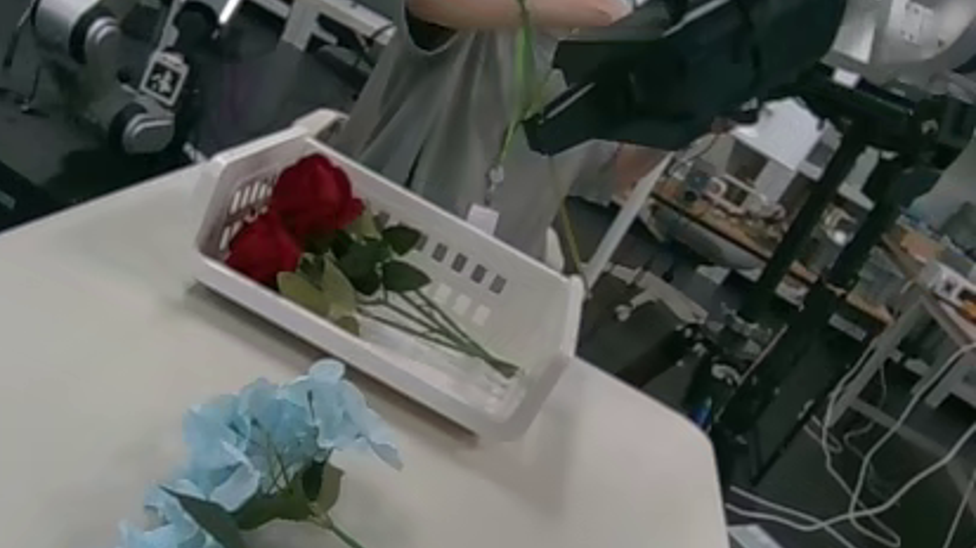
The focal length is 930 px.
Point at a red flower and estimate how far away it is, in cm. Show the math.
Pixel: (313, 197)
Opposite edges: (290, 166), (335, 233)
Size in the image = √((335 − 290)² + (233 − 166)²) = 81 px
Actual size ≈ 7.7 cm
Depth = focal length × actual size ÷ size in the image = 930 × 7.7 ÷ 81 = 88.4 cm
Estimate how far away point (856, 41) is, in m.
0.546
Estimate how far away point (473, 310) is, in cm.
106.9
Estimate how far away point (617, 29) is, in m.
0.538
